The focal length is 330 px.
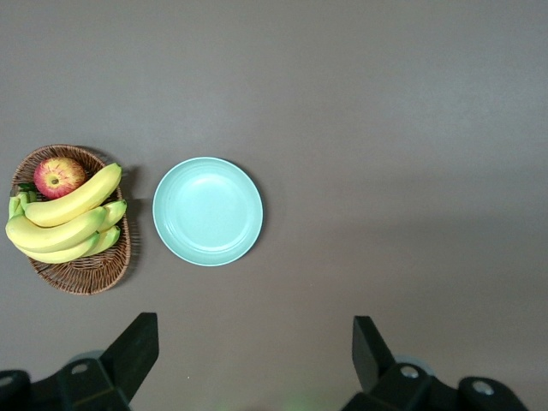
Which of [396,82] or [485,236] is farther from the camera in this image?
[485,236]

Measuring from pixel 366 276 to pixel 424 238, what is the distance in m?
0.129

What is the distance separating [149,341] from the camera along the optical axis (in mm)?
142

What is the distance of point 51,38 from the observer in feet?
1.870

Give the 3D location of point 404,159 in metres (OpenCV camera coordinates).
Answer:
(0.227, -0.088, 0.587)

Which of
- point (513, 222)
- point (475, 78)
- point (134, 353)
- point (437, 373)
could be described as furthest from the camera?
point (437, 373)

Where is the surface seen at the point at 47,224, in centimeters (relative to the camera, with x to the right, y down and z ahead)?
(-37.8, 2.6, 54.2)

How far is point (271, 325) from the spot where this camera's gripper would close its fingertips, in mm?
520

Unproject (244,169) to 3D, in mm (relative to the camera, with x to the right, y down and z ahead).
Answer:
(-58, -72, 600)

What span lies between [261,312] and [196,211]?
236mm

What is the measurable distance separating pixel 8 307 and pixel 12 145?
0.331 meters

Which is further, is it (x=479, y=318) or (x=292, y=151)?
(x=479, y=318)

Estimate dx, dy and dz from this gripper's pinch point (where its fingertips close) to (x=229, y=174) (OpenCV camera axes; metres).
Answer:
(-0.073, -0.125, 0.430)

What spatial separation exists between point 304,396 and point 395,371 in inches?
26.25

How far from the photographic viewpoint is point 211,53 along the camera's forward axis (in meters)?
0.565

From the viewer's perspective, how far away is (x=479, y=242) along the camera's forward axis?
610 millimetres

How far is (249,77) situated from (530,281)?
0.640 m

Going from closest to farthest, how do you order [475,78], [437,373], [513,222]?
[475,78] → [513,222] → [437,373]

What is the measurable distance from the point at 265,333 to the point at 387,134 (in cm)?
44.3

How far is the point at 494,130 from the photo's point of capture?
572 millimetres

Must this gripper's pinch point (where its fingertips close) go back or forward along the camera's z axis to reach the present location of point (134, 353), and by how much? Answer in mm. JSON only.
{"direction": "back", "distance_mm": 39}

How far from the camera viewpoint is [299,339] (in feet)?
2.162

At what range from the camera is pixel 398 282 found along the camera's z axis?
0.629m

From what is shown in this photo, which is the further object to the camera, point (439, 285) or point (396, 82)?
point (439, 285)

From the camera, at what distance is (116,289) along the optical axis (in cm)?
65.5

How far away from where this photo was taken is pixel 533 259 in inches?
24.09

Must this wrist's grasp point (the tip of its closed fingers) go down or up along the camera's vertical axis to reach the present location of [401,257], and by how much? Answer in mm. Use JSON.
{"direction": "down", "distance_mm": 28}
